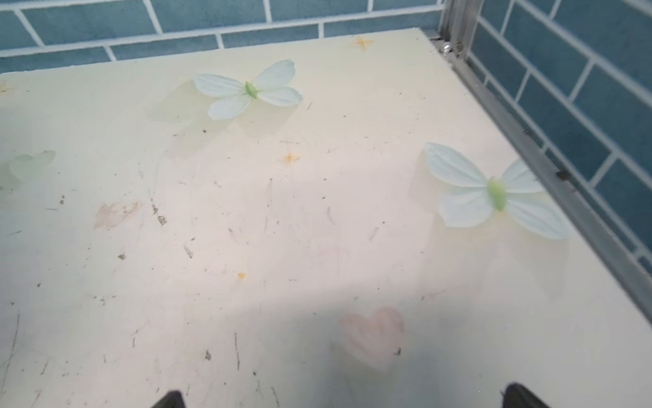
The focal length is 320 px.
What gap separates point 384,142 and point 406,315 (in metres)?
0.142

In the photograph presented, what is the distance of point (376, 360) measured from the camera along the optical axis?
0.166m

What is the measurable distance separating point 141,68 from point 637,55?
443mm

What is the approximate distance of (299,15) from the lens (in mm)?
392

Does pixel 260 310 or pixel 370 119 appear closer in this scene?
pixel 260 310

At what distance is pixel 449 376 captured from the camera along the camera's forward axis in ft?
0.523

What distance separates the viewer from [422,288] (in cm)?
19.1

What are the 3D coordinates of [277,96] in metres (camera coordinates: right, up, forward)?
(-0.045, 0.096, 0.315)

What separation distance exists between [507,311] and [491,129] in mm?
162

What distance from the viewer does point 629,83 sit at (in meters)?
0.235

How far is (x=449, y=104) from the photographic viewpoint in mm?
303

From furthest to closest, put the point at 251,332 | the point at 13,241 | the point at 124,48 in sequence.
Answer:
the point at 124,48 → the point at 13,241 → the point at 251,332

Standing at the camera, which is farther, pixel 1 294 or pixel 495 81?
pixel 495 81

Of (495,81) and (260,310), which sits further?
(495,81)

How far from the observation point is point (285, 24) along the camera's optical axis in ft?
1.303

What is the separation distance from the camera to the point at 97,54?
38.6 centimetres

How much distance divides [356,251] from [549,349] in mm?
118

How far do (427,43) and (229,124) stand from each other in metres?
0.247

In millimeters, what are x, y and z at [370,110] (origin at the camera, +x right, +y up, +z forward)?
(43, 80, 299)

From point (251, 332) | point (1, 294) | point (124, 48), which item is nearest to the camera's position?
point (251, 332)

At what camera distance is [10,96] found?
33.1cm

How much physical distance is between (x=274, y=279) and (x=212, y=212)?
7.1cm

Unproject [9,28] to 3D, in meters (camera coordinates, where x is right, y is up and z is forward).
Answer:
(-0.331, 0.172, 0.357)
